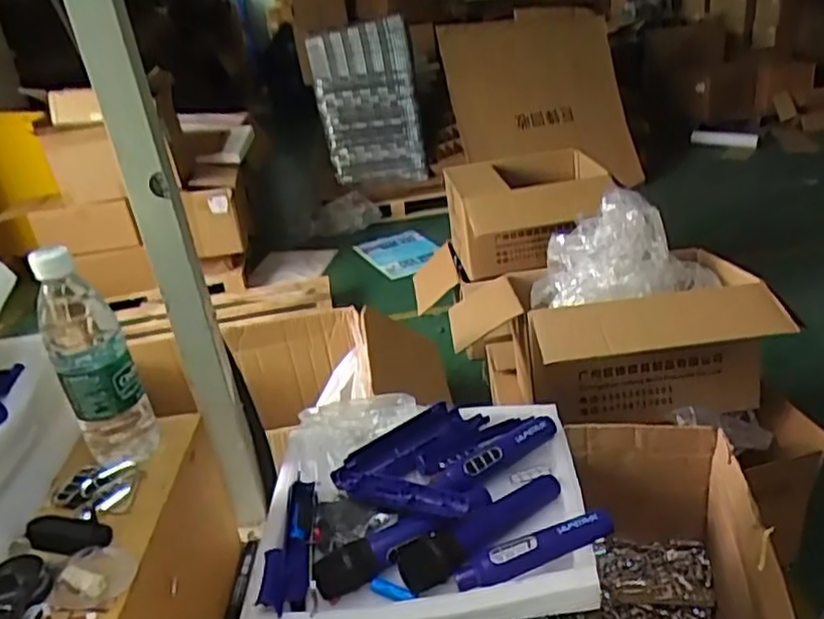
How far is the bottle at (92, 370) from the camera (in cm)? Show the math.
Edges: (50, 246), (134, 462)
True size ≈ 22.4 cm
Size in the image = √((134 - 50)² + (462 - 246)²) = 232 px
Focal length ≈ 690 px
Distance from the camera = focal length · true size / size in the image = 690 · 22.4 / 232 = 66.6 cm
